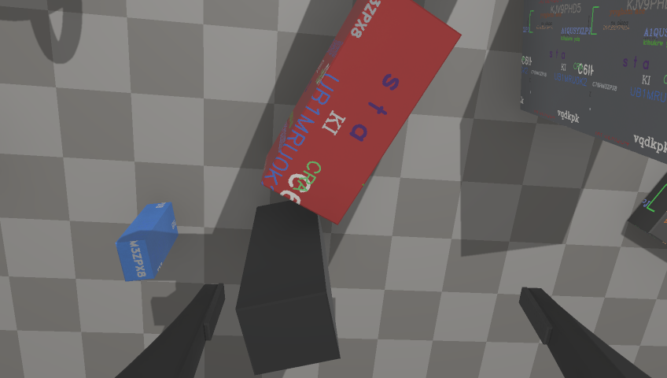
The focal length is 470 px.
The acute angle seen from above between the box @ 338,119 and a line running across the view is 59°.
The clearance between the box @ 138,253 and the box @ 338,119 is 6.8 centimetres.
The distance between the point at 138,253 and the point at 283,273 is 8.6 centimetres.
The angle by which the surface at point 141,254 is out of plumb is 90°.
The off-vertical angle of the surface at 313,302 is 90°.
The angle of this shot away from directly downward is 20°.
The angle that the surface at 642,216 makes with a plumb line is 0°.
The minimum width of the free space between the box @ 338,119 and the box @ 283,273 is 0.8 centimetres.
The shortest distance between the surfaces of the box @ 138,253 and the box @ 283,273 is 5.3 centimetres.
